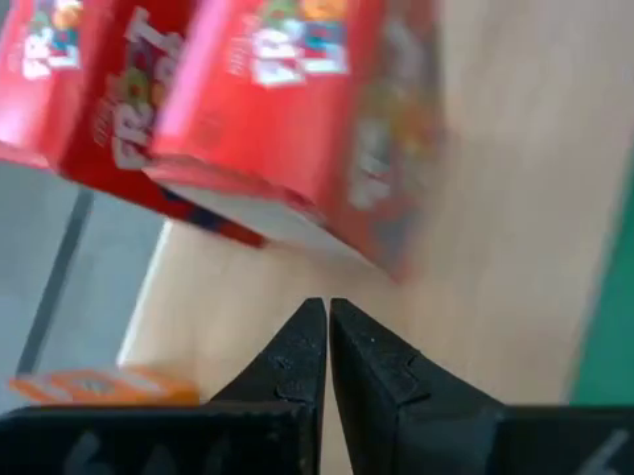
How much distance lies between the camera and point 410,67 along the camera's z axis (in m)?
0.107

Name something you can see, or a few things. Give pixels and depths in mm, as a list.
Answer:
- pink boxes (256, 91): 78 mm
- orange box (87, 387): 163 mm

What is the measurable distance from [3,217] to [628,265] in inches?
75.94

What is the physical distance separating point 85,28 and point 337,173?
0.078 metres

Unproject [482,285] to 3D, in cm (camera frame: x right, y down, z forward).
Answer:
(6.6, 1.9, 17.6)

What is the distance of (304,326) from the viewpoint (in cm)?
8.6

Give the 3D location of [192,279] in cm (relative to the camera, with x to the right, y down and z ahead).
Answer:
(-6.5, 2.2, 21.8)

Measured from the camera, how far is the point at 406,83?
10.8 cm

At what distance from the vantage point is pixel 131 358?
0.220 m

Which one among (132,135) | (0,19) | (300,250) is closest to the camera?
(132,135)

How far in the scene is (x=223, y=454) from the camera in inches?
1.39

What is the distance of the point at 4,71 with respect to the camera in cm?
10.7

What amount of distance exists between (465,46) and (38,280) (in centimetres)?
164.6

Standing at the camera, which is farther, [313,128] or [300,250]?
[300,250]

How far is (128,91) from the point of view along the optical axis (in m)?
0.116

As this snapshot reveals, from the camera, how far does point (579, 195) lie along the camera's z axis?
17.2 cm

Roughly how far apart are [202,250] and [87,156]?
11.5 centimetres

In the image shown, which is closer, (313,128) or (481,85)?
(313,128)
